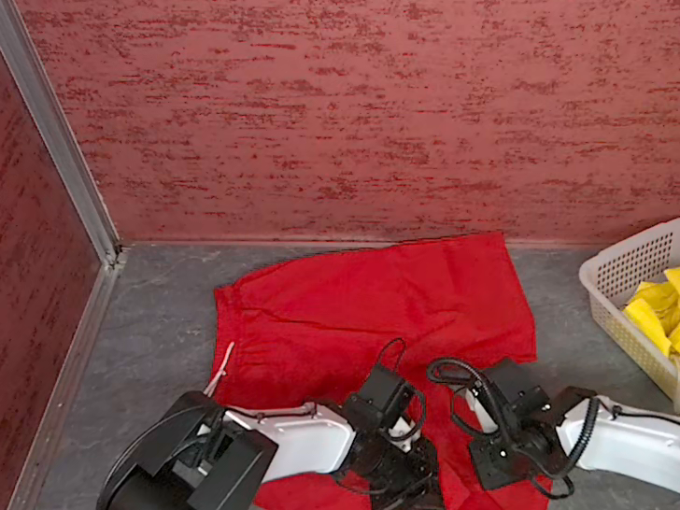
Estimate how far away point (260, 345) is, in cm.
107.1
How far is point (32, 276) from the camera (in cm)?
102.8
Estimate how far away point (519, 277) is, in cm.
119.6
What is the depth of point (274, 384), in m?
1.01
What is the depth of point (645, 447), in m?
0.59
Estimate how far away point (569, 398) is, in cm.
71.0
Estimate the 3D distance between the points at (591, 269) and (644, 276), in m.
0.14
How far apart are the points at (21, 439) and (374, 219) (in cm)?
66.6
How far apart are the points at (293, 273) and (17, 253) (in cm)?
40.9
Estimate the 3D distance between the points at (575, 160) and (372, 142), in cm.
33.9
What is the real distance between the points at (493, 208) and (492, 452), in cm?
50.4
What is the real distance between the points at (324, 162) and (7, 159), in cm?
46.4
